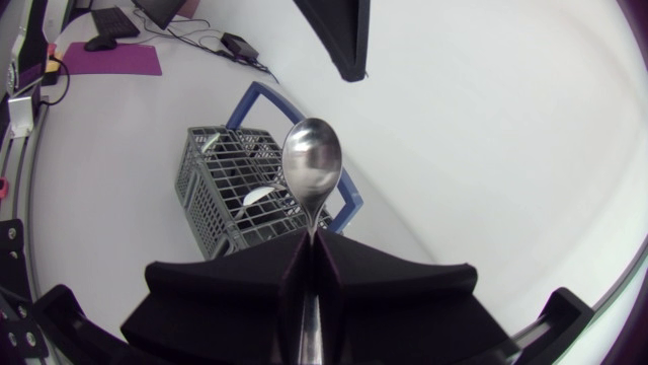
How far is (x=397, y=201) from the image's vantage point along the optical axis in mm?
749

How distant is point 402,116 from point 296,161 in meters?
0.70

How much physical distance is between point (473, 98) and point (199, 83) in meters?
0.84

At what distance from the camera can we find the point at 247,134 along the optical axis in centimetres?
34.7

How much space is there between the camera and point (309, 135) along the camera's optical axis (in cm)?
9.8

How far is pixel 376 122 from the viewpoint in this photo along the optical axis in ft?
2.51

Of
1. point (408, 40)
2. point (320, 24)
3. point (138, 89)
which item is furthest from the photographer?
point (408, 40)

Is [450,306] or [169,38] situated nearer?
[450,306]

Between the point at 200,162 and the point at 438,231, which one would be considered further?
the point at 438,231

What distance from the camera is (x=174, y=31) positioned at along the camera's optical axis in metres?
0.78

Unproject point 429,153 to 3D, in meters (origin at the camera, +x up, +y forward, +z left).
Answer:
(0.055, 0.668, -0.366)

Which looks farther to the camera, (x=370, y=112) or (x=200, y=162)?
(x=370, y=112)

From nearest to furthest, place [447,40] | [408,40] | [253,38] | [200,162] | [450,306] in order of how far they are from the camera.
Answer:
[450,306] < [200,162] < [447,40] < [408,40] < [253,38]

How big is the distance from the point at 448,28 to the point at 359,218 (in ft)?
2.22

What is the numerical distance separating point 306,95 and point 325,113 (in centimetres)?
12.5

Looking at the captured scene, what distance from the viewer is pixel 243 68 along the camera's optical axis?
0.90 m

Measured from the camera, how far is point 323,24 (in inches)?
3.81

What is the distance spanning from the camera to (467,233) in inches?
23.96

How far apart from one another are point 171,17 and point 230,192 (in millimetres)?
812

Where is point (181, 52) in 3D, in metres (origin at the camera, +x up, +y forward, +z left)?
(0.449, 0.682, 0.503)

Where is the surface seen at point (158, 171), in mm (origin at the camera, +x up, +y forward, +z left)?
(-1, 327, 265)

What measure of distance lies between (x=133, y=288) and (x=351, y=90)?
83.8 centimetres

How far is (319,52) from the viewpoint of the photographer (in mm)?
865
